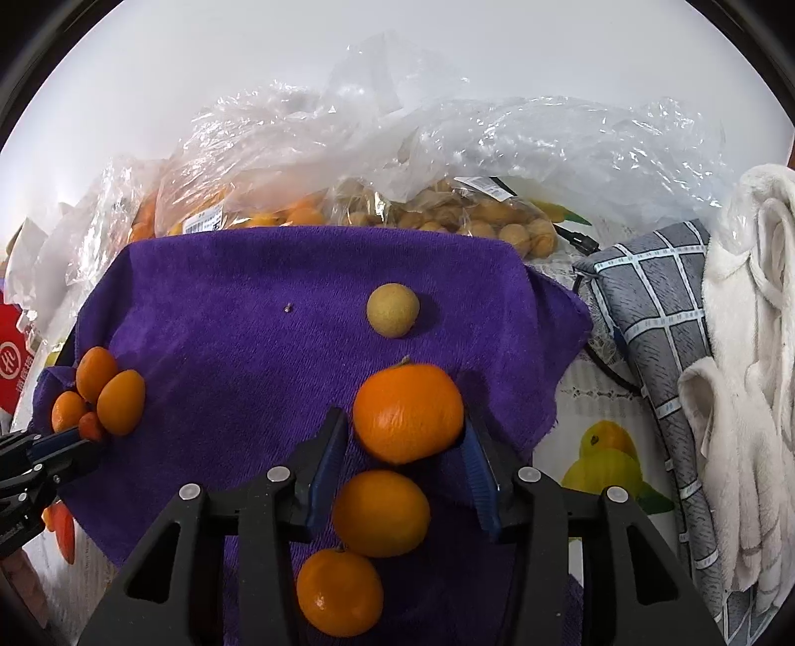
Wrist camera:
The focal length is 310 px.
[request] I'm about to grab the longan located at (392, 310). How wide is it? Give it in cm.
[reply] 2.6 centimeters
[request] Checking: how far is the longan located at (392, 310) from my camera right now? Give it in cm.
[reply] 14.6 centimeters
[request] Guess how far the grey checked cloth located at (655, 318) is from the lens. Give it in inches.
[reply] 4.8 inches
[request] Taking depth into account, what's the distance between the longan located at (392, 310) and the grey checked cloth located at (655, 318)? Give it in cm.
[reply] 14.1 centimeters
